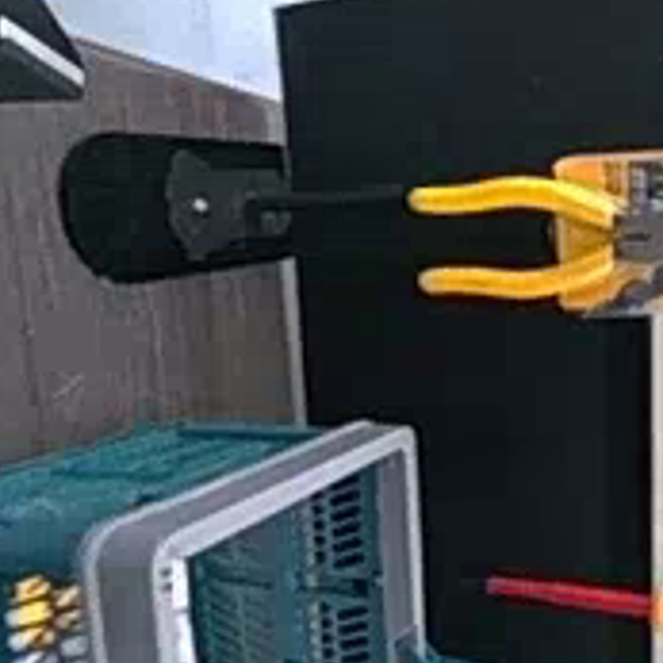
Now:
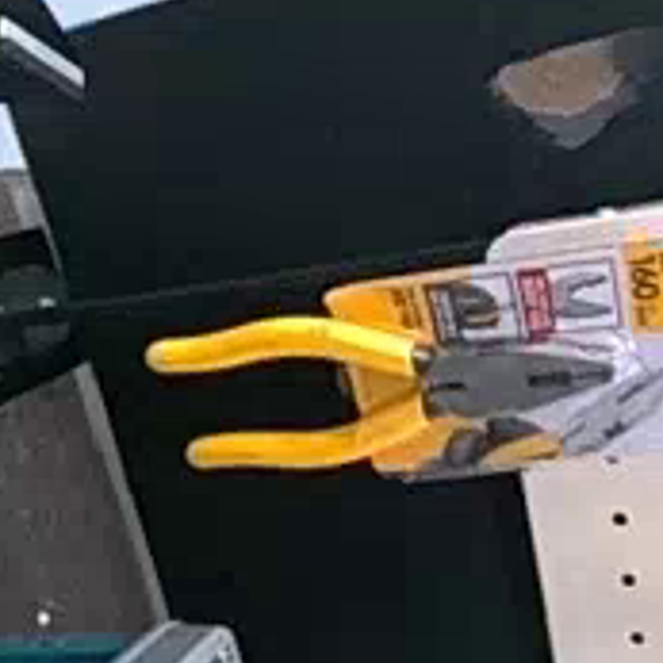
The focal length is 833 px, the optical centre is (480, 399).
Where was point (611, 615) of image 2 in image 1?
out of view
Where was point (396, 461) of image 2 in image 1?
[578, 300]
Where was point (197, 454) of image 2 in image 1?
[430, 280]
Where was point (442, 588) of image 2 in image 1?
[557, 476]
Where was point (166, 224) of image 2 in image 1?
[386, 151]
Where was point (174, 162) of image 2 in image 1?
[403, 103]
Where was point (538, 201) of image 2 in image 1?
out of view
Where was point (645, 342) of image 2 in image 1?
out of view
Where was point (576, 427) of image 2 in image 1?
out of view
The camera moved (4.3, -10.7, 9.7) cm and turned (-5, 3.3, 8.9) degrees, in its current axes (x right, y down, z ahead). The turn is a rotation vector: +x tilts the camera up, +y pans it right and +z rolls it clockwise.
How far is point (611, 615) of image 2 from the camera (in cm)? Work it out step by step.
Match in image 1: out of view, so can't triangulate
Depth by eye ≈ 37.1 cm
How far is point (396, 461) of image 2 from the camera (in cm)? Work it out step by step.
Match in image 1: (578, 300)
Lens distortion: small
With the camera's turn undone = (578, 300) rotated by (5, -3.3, -8.9) degrees = (509, 216)
Disparity in y = 216 - 461 = -245 px
Pixels from centre = 216 - 399 = -183 px
Depth = (focal length * move down - pixels from centre * move ahead) / disparity = (833 * (-10.7) - (-183) * 9.7) / (-245) = (-8913.1 - (-1775.1)) / (-245) = -7138 / (-245) = 29.1 cm
